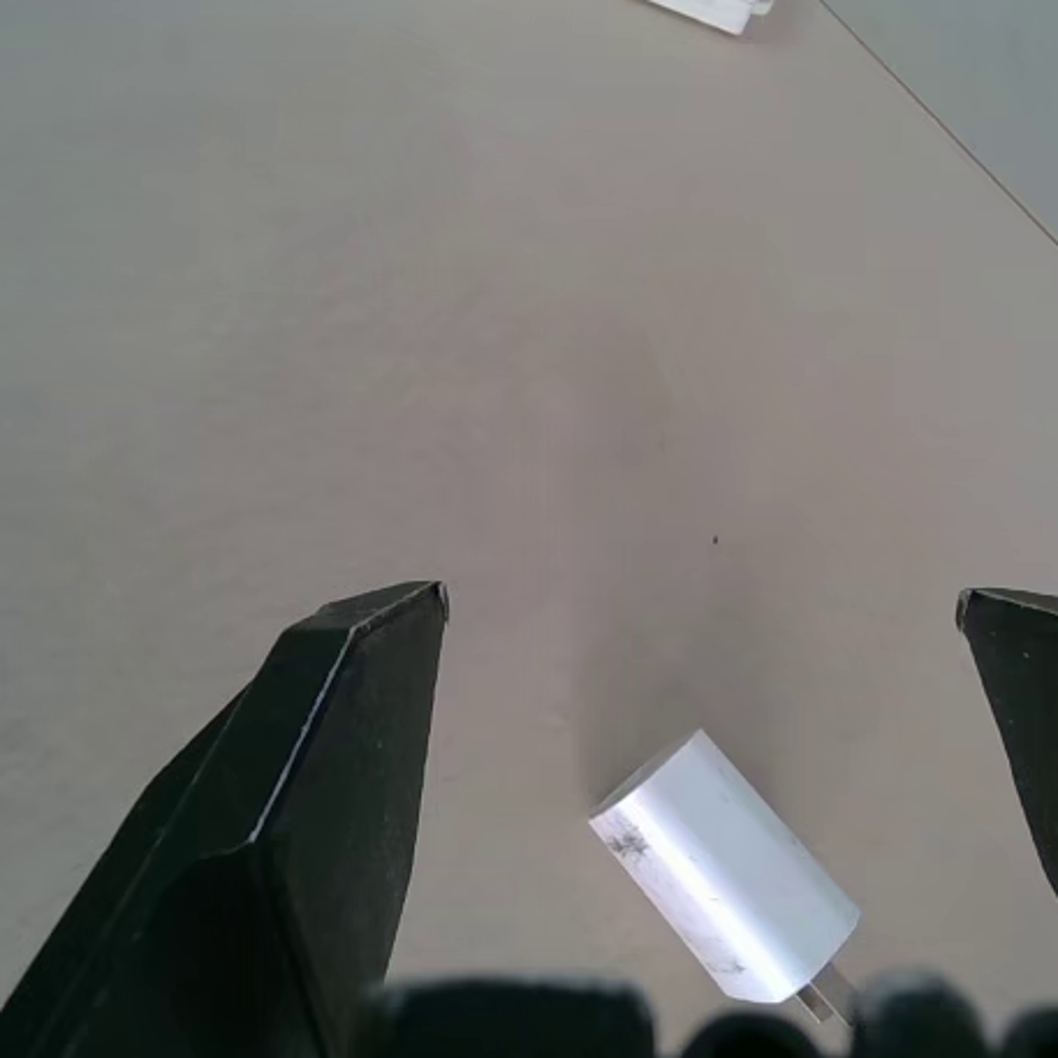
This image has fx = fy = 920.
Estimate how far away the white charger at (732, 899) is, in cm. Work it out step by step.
Physical size ≈ 3.0 cm
Edge pixels: (685, 941), (800, 840)
Size in the image = √((800 - 685)² + (941 - 840)²) = 153 px
Distance from the camera = focal length · physical size / size in the image = 920 · 3.0 / 153 = 18.0 cm
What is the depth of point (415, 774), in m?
0.090
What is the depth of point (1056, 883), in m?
0.084
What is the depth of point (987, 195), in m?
0.353
